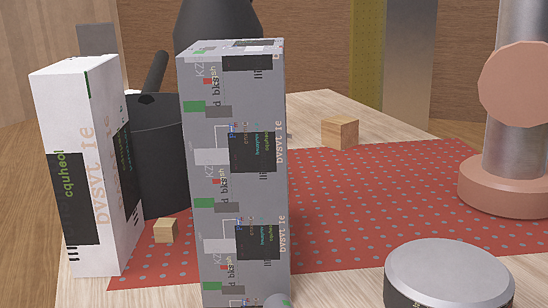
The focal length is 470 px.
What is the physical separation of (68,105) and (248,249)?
0.539ft

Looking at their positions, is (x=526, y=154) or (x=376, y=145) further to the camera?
(x=376, y=145)

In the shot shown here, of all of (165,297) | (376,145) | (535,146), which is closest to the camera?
(165,297)

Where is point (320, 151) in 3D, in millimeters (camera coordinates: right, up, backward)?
(63, 3, -647)

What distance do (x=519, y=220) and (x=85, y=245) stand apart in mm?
392

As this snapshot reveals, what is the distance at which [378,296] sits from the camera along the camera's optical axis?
1.164 feet

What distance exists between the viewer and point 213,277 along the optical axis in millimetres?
339

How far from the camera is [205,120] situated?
297mm

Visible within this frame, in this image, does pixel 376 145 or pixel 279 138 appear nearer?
pixel 279 138

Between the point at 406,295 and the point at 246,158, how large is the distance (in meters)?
0.136

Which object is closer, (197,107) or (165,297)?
(197,107)

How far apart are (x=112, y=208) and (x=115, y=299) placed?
2.75 inches

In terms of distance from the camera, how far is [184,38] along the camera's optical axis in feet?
1.215

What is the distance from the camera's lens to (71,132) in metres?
0.345

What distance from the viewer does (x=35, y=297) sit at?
1.731m

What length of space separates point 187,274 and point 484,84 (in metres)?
0.311

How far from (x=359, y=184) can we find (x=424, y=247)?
0.635ft

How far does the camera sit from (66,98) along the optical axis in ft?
1.104

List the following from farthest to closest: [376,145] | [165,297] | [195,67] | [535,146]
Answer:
[376,145] > [535,146] > [165,297] > [195,67]

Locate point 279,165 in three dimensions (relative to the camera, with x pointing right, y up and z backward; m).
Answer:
(0.003, -0.007, -0.306)

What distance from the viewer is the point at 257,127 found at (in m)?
0.298

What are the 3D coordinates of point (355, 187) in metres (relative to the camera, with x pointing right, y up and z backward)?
(0.092, -0.038, -0.534)

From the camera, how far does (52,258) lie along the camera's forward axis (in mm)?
1974
